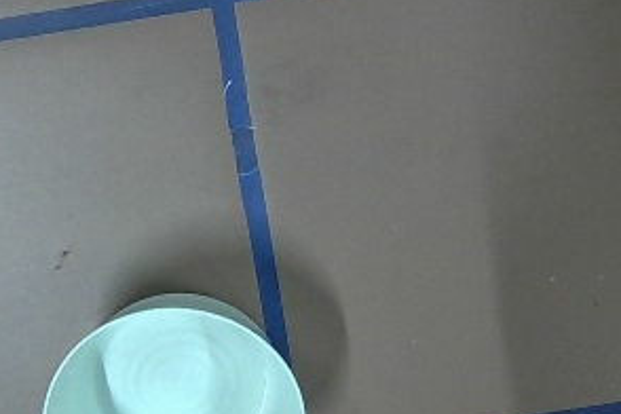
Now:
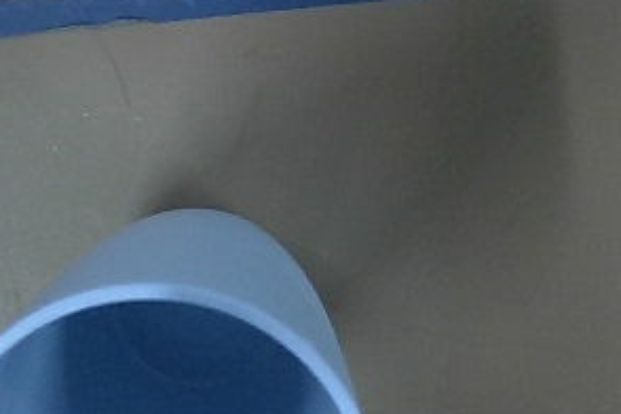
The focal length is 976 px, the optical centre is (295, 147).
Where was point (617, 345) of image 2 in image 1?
out of view
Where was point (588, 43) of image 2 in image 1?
out of view
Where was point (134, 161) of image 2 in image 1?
out of view
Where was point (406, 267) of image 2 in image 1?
out of view
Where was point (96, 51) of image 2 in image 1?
out of view
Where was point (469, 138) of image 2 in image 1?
out of view
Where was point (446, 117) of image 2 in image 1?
out of view
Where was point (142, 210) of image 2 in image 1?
out of view
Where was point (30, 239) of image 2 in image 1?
out of view
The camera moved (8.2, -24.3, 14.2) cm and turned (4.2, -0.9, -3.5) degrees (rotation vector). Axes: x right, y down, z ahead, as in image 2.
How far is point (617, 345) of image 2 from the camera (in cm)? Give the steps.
In image 1: out of view, so can't triangulate
Depth by eye ≈ 27.2 cm
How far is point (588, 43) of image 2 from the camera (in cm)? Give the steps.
In image 1: out of view, so can't triangulate
Depth by eye ≈ 25.7 cm
